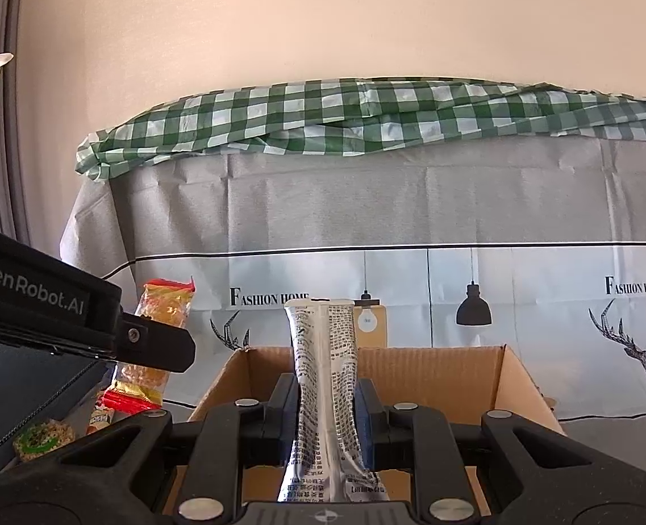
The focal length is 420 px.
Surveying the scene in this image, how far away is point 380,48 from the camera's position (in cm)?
77.2

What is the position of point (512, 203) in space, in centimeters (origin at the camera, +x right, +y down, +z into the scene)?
(30.6, -9.9, 63.8)

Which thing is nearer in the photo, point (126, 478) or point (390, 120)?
point (126, 478)

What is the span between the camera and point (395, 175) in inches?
26.05

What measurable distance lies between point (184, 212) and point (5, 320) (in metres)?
0.65

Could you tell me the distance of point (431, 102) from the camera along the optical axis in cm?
65.5

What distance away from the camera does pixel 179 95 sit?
33.66 inches

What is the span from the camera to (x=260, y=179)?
68.9cm

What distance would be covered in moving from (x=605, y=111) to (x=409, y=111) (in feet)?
1.20

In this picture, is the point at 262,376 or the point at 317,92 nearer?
the point at 262,376

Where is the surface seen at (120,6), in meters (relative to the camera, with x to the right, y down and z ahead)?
(-0.501, -0.644, 0.831)

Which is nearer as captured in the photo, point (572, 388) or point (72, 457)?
point (72, 457)

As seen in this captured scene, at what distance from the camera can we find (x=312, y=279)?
26.75 inches

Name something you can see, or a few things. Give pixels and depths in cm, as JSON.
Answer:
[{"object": "long silver snack packet", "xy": [326, 388], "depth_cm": 12.3}]

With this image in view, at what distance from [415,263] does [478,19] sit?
53.5cm

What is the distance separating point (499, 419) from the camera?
85 millimetres

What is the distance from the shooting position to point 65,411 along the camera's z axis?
519mm

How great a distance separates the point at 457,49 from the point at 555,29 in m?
0.23
